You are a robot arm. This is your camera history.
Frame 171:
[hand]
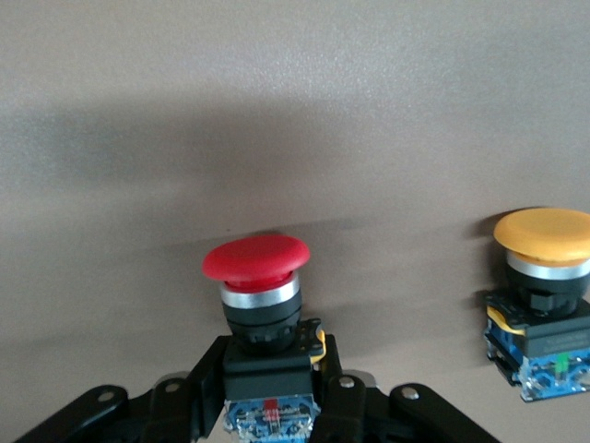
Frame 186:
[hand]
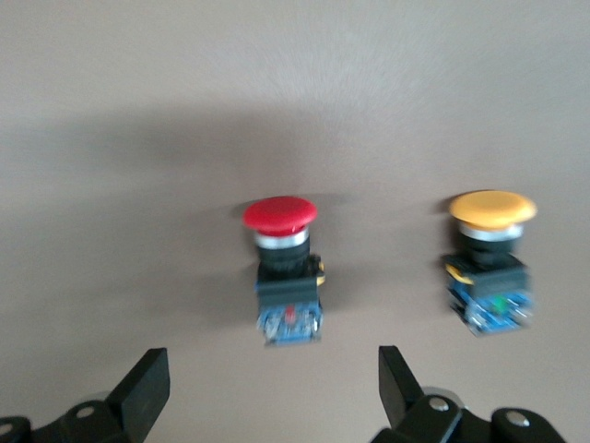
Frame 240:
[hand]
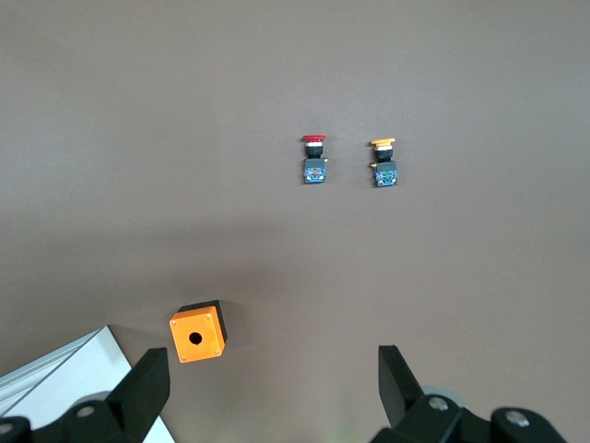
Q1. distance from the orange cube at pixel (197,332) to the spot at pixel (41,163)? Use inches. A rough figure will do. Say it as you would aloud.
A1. fifteen inches

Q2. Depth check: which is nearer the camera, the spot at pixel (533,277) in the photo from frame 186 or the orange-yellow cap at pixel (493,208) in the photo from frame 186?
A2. the orange-yellow cap at pixel (493,208) in the photo from frame 186

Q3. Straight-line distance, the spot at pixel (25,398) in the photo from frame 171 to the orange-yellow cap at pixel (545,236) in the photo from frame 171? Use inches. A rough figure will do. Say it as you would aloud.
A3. nine inches

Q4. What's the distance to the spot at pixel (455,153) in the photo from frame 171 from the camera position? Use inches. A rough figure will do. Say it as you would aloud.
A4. six inches

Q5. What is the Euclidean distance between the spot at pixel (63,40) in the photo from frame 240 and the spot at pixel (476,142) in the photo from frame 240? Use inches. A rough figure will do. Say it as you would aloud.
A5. twenty-eight inches

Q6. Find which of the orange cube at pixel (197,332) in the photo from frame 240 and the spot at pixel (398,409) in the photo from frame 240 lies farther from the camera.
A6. the orange cube at pixel (197,332) in the photo from frame 240

